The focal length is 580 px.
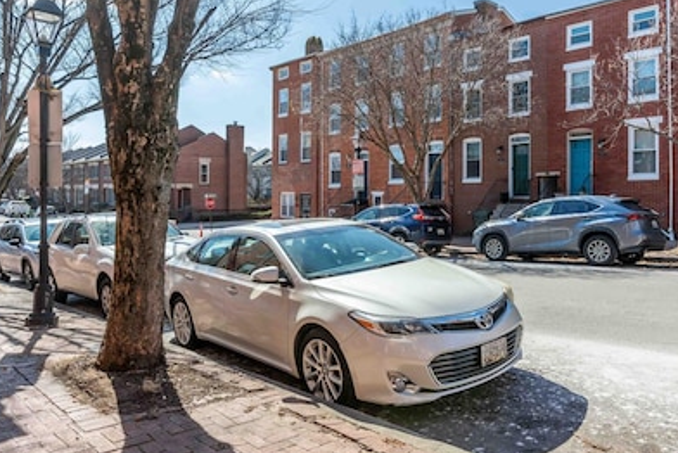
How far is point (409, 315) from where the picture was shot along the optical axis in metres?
4.29

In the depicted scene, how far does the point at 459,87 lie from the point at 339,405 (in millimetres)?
19051

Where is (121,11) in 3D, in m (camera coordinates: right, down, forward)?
(-1.90, -1.89, 5.00)

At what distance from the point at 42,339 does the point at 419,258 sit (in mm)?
4632

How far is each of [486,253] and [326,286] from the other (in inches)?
450

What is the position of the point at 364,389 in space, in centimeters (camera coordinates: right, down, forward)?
(19, 122, 436)

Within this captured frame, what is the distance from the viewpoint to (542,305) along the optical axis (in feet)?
28.4

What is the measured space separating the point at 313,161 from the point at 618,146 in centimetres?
1656

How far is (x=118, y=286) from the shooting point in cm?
521

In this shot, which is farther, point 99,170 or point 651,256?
point 99,170

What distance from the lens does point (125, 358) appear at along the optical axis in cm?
521

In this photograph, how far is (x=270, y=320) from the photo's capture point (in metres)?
5.24

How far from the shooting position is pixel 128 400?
448 centimetres

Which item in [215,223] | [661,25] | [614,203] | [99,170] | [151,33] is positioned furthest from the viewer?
[99,170]

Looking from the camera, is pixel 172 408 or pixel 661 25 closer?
pixel 172 408

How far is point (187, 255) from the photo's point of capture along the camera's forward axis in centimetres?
691

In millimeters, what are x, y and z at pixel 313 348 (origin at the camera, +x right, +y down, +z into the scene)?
(-208, 1008, 4819)

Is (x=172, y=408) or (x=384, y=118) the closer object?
(x=172, y=408)

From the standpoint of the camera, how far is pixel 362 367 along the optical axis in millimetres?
4335

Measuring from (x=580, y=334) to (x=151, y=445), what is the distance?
5.10 m

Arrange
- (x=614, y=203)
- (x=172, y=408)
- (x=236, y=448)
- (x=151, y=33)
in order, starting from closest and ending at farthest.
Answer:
(x=236, y=448)
(x=172, y=408)
(x=151, y=33)
(x=614, y=203)

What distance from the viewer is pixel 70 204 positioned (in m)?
62.5

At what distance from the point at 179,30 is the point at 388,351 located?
338cm
